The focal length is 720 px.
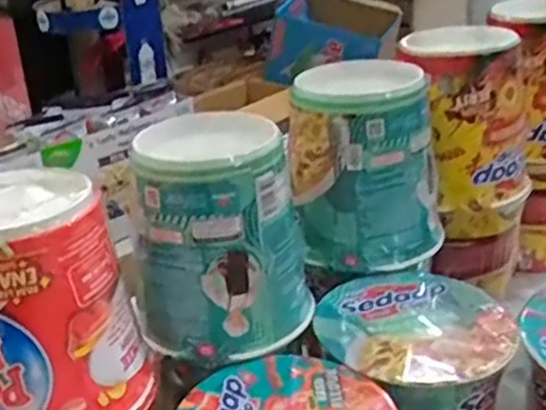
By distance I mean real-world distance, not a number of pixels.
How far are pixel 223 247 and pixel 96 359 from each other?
8.7 centimetres

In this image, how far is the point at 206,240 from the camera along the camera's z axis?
36.9cm

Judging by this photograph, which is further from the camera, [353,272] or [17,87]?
[17,87]

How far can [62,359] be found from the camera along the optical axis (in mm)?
320

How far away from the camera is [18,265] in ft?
0.990

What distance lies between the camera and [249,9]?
2735 millimetres

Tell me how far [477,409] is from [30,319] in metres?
0.232

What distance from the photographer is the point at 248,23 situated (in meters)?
2.776

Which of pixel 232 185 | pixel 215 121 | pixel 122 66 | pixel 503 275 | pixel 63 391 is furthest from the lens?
pixel 122 66

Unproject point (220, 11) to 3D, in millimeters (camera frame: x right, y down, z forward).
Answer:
(-193, -703, 2667)

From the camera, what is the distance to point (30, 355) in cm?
31.4

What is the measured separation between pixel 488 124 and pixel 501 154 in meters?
0.026

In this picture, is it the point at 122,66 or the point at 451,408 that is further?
the point at 122,66

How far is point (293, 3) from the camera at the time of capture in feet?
7.030

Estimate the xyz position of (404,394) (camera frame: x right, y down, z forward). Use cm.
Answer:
(6.6, 9.5, 36.9)

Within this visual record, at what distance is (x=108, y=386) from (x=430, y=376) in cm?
16.0

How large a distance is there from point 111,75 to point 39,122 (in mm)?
1876

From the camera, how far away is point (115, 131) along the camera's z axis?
67.9 cm

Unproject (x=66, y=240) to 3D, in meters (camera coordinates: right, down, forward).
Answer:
(-0.091, 0.015, 0.311)

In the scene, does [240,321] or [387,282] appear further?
[387,282]

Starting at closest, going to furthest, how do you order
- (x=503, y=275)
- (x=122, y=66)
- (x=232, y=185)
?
(x=232, y=185) < (x=503, y=275) < (x=122, y=66)

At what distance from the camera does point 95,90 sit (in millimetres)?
2520

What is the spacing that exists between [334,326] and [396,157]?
0.108 meters
